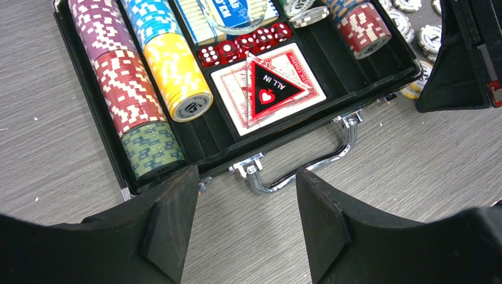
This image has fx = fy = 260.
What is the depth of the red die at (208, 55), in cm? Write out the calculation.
True size ≈ 1.9 cm
Endpoints: (204, 47), (213, 65)
Apparent size = sqrt((213 - 204)^2 + (65 - 47)^2) = 20 px
Distance = focal length * true size / apparent size = 260 * 1.9 / 20 = 24.7 cm
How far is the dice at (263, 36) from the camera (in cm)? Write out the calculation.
True size ≈ 2.1 cm
Endpoints: (260, 28), (269, 48)
Apparent size = sqrt((269 - 260)^2 + (48 - 28)^2) = 22 px
Distance = focal length * true size / apparent size = 260 * 2.1 / 22 = 24.8 cm
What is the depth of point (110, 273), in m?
0.06
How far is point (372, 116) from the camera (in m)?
0.27
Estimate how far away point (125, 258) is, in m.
0.06
